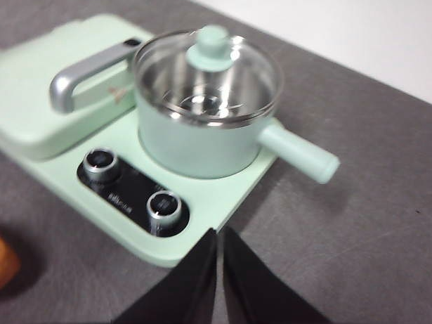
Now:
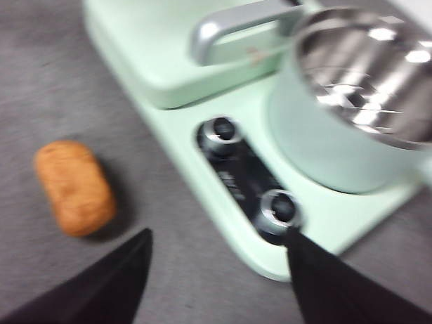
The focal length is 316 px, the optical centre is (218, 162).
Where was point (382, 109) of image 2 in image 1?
[230, 104]
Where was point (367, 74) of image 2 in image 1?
[207, 82]
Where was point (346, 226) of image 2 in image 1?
[225, 203]
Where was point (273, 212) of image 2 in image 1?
[157, 211]
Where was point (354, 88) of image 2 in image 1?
[202, 96]
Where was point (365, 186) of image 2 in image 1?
[231, 168]
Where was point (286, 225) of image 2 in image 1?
[172, 216]
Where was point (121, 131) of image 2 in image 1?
[14, 193]
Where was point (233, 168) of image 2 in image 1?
[119, 188]
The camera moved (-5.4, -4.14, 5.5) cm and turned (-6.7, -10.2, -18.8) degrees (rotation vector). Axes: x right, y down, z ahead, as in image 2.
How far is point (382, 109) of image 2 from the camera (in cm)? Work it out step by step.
Match in image 1: (230, 104)
Lens distortion: small
Without the rotation = (230, 104) rotated by (6.7, 10.2, 18.8) degrees = (313, 80)
Shift in x = 313 − 382 = -69 px
Pixels from centre = 313 − 218 = 95 px
Depth = (focal length × move right − pixels from centre × move ahead) ÷ shift = (316 × (-5.4) − 95 × 5.5) ÷ (-69) = (-1706.4 − 522.5) ÷ (-69) = -2228.9 ÷ (-69) = 32.3 cm
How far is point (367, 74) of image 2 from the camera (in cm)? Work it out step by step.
Match in image 1: (207, 82)
Lens distortion: small
Without the rotation = (207, 82) rotated by (6.7, 10.2, 18.8) degrees = (298, 50)
Shift in x = 298 − 367 = -69 px
Pixels from centre = 298 − 218 = 80 px
Depth = (focal length × move right − pixels from centre × move ahead) ÷ shift = (316 × (-5.4) − 80 × 5.5) ÷ (-69) = (-1706.4 − 440) ÷ (-69) = -2146.4 ÷ (-69) = 31.1 cm
